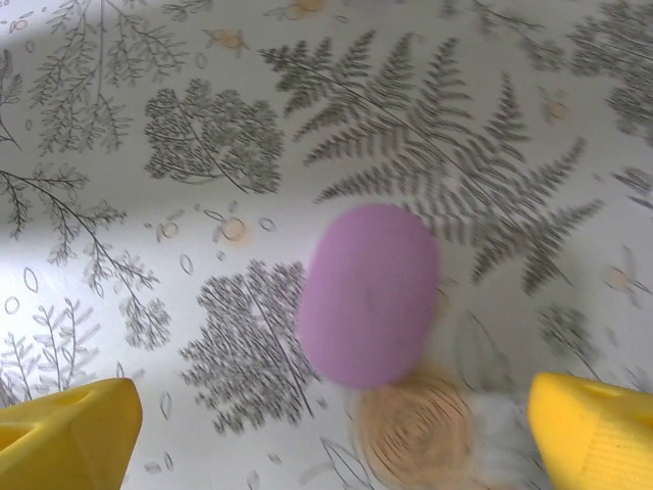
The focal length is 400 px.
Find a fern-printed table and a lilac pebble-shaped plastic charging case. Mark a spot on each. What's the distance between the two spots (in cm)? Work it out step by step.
Fern-printed table: at (153, 123), depth ≈ 17.7 cm
Lilac pebble-shaped plastic charging case: at (369, 296), depth ≈ 11.9 cm
Gap in the image plane ≈ 11.5 cm
Depth gap = 17.7 − 11.9 = 5.8 cm
Straight-line distance = √(gap in the image plane² + depth gap²) = √(11.5² + 5.8²) = 12.9 cm
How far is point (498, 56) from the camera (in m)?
0.178
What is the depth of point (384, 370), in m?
0.116
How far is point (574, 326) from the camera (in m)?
0.139
